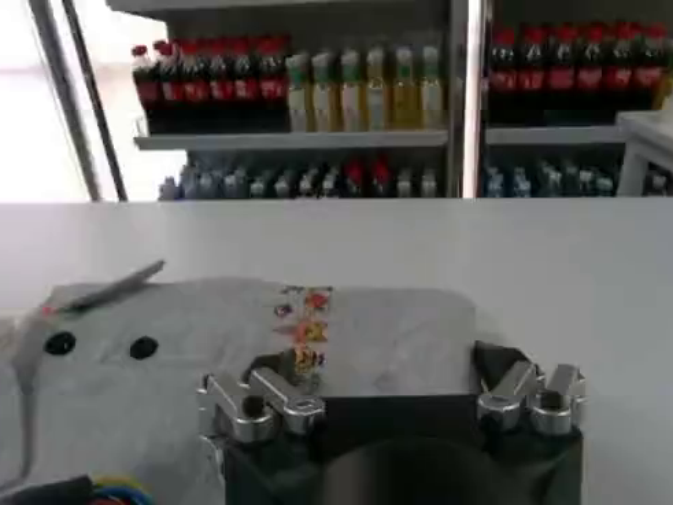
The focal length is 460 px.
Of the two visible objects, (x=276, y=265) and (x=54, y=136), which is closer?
(x=276, y=265)

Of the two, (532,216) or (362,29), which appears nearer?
(532,216)

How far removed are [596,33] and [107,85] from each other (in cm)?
183.8

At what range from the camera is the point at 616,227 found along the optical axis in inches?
16.36

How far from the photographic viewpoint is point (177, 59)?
1.285 meters

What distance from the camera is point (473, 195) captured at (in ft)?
3.759

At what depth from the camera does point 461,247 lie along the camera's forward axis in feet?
1.308

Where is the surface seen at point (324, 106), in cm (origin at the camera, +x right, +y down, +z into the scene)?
(-3.0, -39.1, 123.5)

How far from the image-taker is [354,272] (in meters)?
0.372

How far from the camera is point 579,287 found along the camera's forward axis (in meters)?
0.324

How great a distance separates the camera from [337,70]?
123.0 cm

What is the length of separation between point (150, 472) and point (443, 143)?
1.132 meters

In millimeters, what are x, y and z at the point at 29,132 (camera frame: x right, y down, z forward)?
(-1359, -532, 2140)

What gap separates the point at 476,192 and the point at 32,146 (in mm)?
2031

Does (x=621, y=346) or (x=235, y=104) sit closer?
(x=621, y=346)

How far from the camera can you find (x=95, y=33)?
1.901 metres

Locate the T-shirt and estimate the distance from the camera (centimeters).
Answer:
(165, 343), 27.7 centimeters

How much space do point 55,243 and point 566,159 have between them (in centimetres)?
130.0
